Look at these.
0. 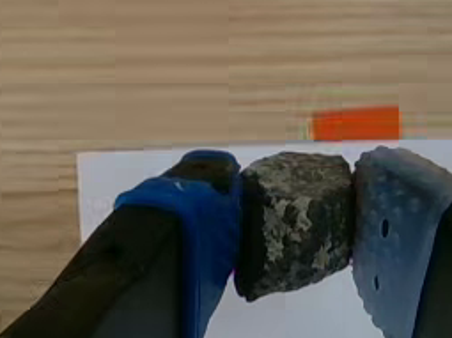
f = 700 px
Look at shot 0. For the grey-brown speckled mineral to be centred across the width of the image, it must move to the left.
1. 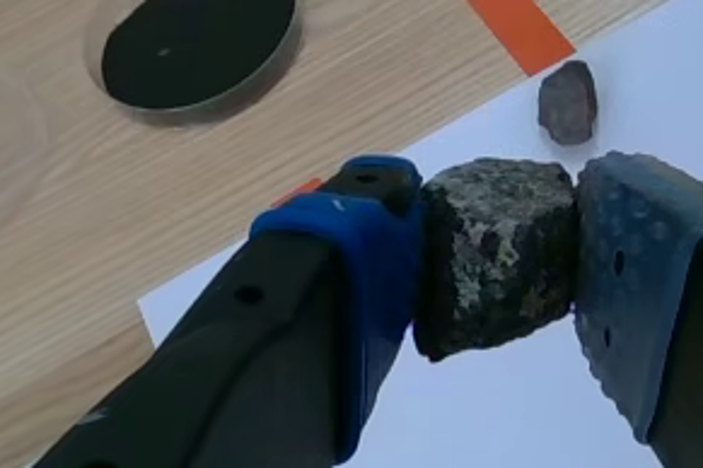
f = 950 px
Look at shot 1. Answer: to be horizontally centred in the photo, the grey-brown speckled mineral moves left.
